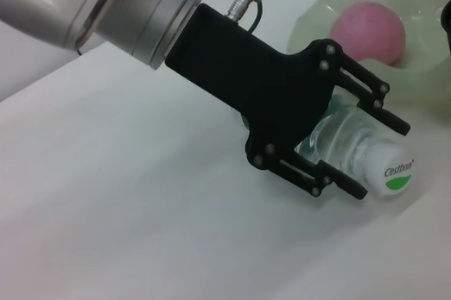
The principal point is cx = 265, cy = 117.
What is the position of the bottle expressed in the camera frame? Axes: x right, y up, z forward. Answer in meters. (0.051, -0.015, 0.340)
